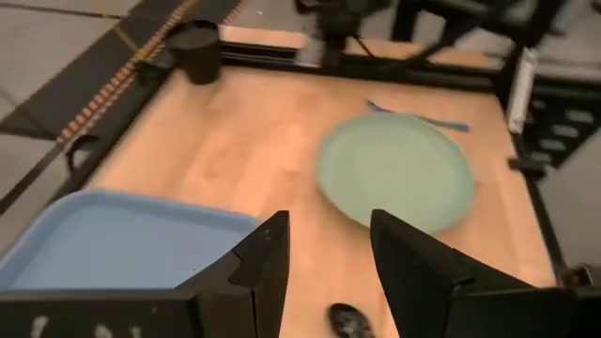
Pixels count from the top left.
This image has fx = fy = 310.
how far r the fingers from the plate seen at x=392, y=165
43.4 cm
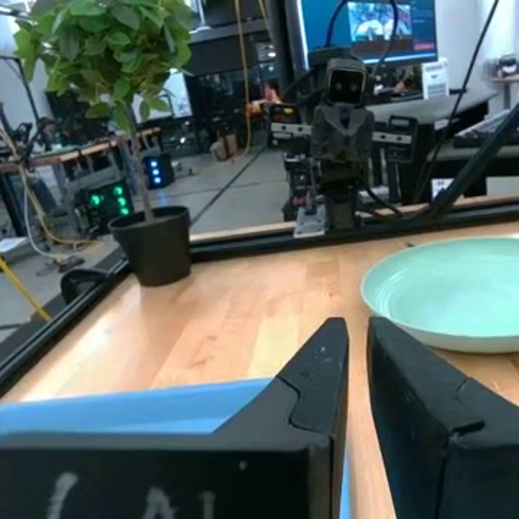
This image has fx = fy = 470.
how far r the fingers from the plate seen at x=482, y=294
44.0 cm
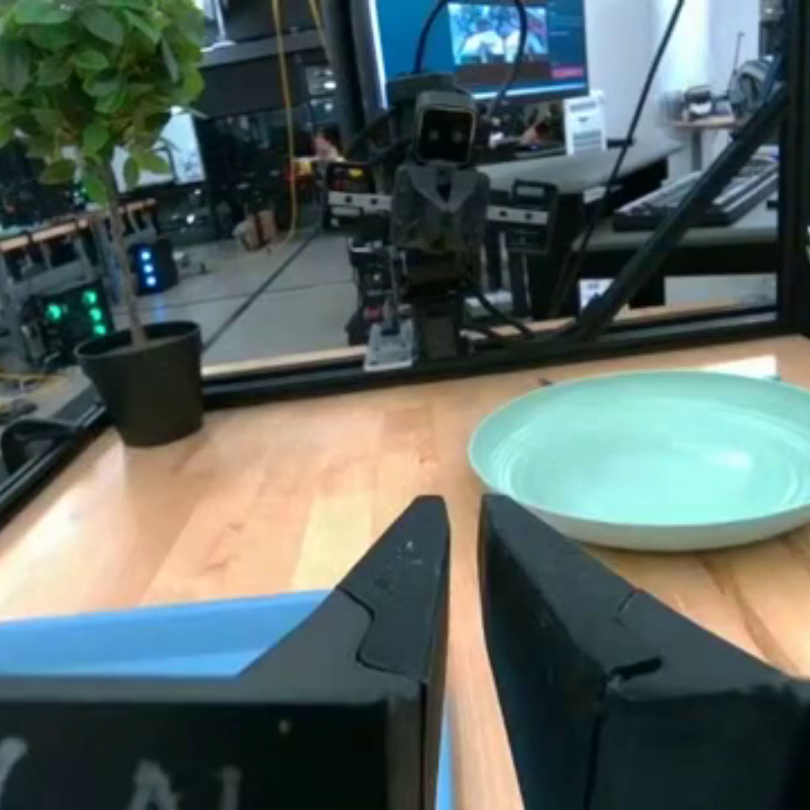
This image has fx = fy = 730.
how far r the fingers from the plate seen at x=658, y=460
44.0 cm
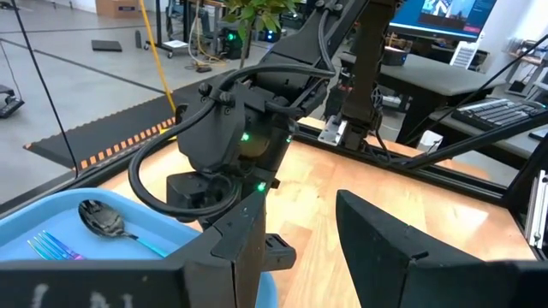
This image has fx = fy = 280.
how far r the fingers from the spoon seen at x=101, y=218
37.5 cm
